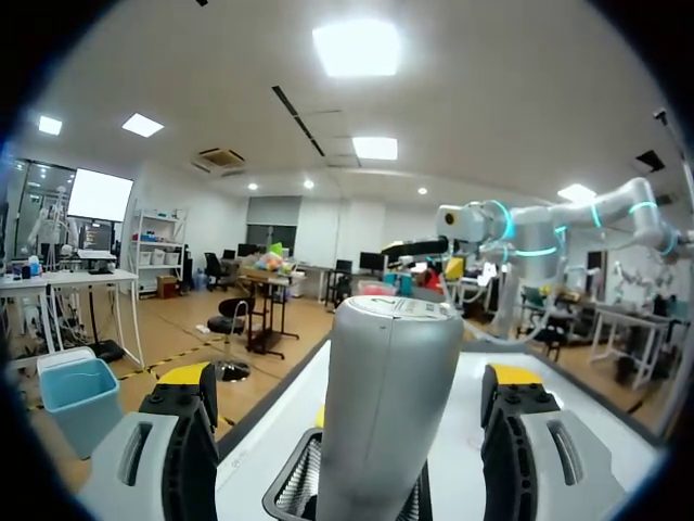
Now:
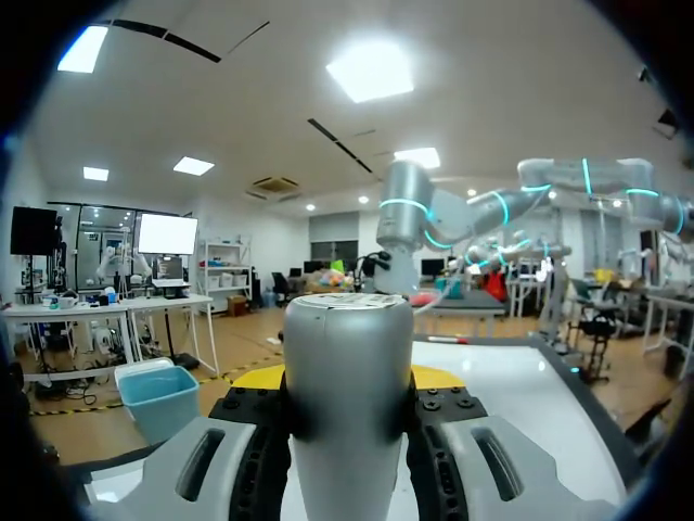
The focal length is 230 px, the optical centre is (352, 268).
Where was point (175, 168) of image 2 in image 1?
[123, 126]
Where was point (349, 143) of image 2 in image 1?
[309, 120]
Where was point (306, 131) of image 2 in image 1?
[267, 101]
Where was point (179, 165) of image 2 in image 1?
[128, 123]
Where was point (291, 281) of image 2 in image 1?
[223, 264]
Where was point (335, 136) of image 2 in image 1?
[296, 110]
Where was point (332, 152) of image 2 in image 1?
[288, 128]
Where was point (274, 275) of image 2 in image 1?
[207, 255]
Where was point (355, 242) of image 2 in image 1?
[293, 228]
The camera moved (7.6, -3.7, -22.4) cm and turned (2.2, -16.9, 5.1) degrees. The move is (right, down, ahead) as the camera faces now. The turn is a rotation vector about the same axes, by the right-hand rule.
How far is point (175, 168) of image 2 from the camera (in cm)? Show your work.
In image 1: (123, 126)
Lens distortion: too large to triangulate
Depth by eye ≈ 262.3 cm
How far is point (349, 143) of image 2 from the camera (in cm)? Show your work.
In image 1: (309, 120)
Lens distortion: too large to triangulate
Depth by eye ≈ 273.5 cm
